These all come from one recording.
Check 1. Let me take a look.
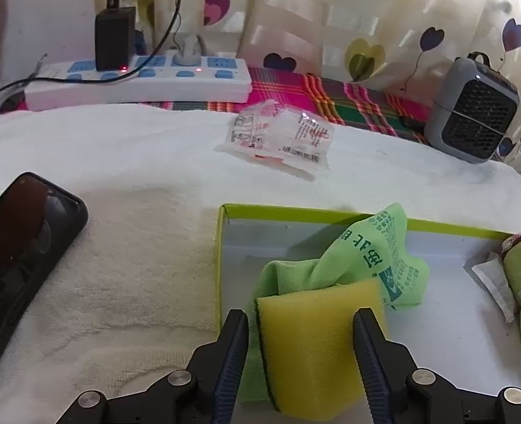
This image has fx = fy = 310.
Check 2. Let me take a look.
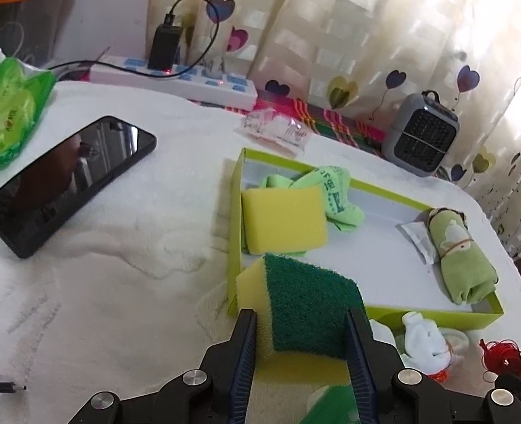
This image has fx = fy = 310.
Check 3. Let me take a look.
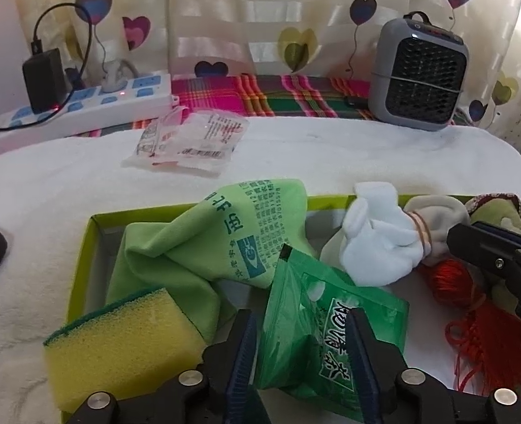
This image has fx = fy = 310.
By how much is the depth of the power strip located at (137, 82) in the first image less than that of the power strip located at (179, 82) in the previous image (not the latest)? 5.0 in
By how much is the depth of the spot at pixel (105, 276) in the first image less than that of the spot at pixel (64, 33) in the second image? 10.1 in
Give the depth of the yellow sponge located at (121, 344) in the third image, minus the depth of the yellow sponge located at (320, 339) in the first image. -0.9 in
